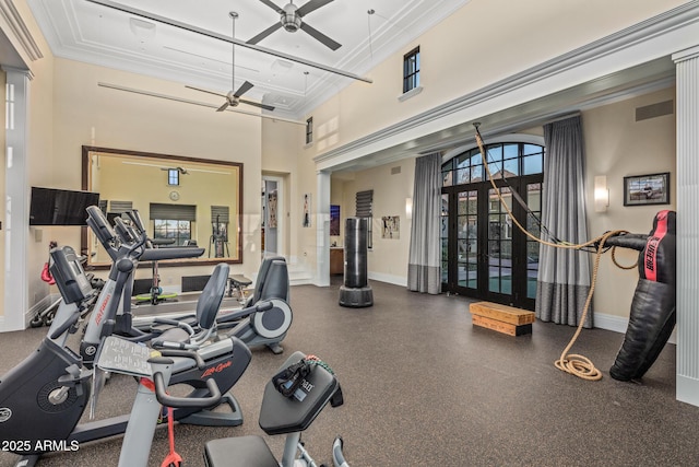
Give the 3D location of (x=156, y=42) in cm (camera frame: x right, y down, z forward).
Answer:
(-350, -347, 636)

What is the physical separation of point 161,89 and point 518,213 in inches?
295

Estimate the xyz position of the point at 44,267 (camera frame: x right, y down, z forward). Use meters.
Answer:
(-4.81, 0.53, 5.52)

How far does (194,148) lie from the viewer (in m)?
7.68

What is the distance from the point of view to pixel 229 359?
5.02 ft

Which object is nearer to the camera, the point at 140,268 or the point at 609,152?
the point at 609,152

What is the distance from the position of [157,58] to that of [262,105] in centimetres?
251

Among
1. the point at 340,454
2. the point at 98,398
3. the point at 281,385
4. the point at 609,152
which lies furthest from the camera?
the point at 609,152

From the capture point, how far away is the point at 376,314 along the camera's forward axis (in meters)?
5.90

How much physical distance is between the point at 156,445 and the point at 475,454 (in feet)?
6.69

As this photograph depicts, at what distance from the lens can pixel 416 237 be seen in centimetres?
804

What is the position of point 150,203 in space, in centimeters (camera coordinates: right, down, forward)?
(-410, -61, 720)

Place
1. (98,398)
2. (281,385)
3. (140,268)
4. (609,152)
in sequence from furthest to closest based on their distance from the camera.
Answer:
1. (140,268)
2. (609,152)
3. (98,398)
4. (281,385)

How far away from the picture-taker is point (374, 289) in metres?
8.35

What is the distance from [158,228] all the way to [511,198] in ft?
23.0

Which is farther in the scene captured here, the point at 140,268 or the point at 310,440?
the point at 140,268

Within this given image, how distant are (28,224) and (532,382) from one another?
21.6 ft

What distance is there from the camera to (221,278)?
328 centimetres

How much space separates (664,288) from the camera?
297cm

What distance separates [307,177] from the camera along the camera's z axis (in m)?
9.21

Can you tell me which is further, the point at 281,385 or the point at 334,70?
the point at 334,70

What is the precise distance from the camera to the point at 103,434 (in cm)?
226

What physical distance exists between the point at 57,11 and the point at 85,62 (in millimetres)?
1325
